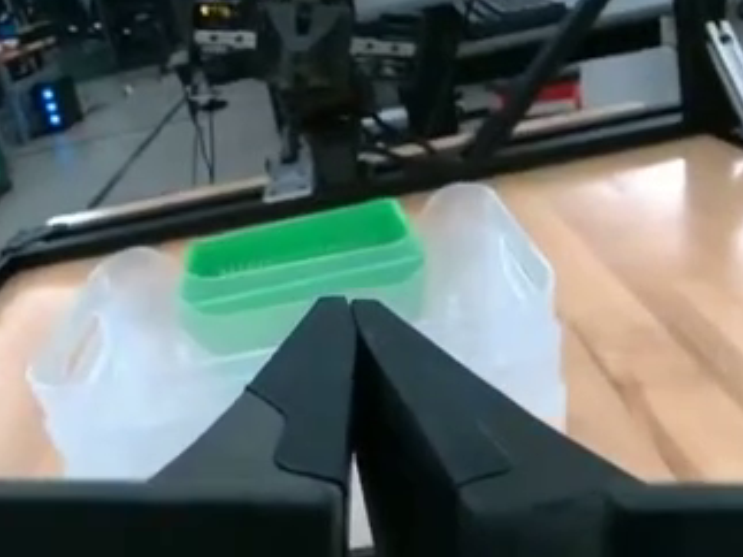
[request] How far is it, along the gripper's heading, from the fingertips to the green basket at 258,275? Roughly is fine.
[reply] Approximately 0.32 metres.
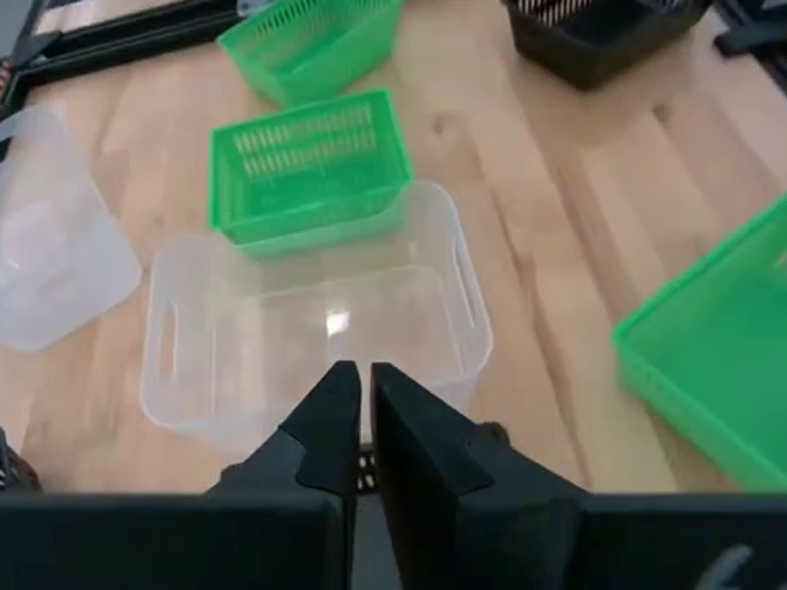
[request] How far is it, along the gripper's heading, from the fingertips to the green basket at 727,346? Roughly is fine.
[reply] Approximately 0.20 metres.
